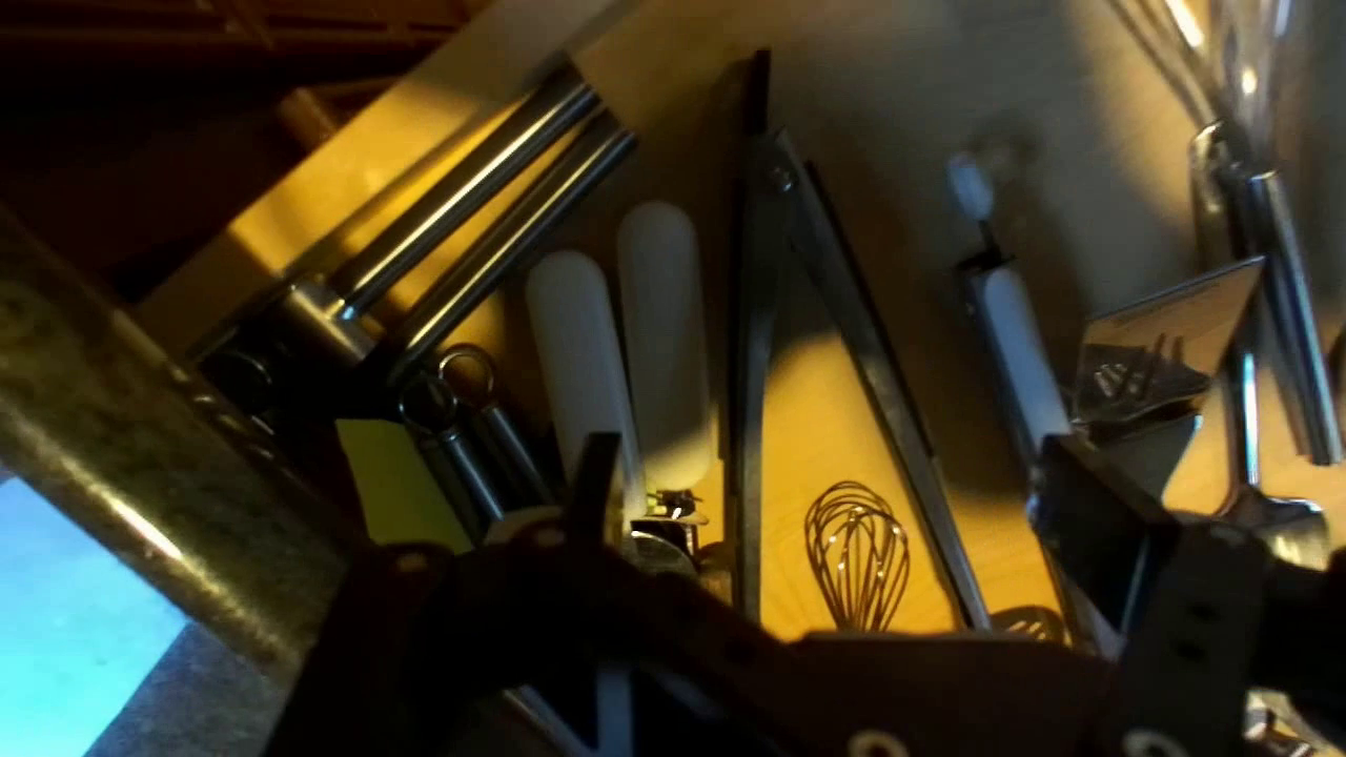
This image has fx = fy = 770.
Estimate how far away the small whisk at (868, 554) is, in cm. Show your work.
Actual size: about 4.2 cm
Endpoints: (808, 562), (909, 550)
Apparent size = sqrt((909 - 808)^2 + (562 - 550)^2) = 102 px
Distance from the camera = focal length * actual size / apparent size = 770 * 4.2 / 102 = 31.7 cm
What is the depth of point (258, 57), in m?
0.300
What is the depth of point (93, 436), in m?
0.136
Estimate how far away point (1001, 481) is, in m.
0.312
